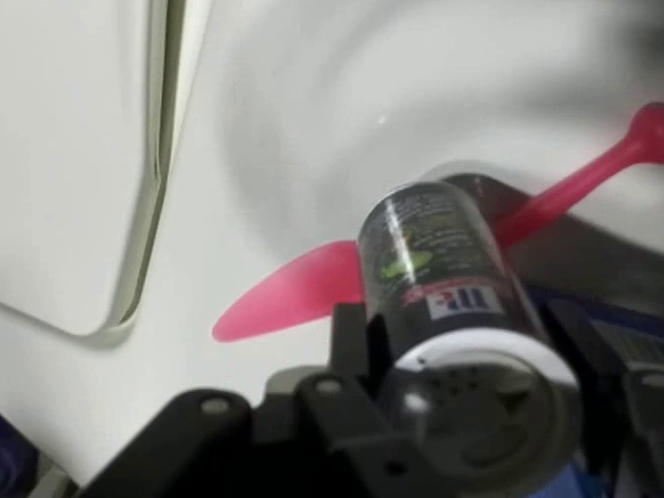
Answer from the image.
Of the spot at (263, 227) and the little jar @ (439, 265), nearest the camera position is the little jar @ (439, 265).
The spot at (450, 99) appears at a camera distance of two hundred fifty millimetres.
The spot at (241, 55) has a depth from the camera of two hundred sixty millimetres.
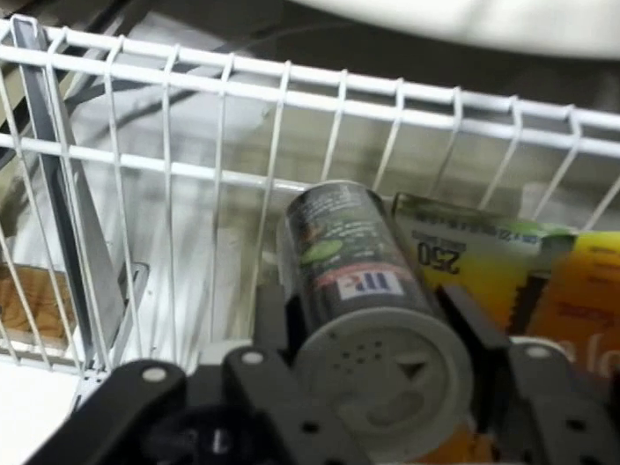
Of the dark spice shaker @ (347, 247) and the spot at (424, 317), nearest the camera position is the spot at (424, 317).
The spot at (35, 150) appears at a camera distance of three hundred seven millimetres.
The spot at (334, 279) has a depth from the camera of one hundred fifty-four millimetres.
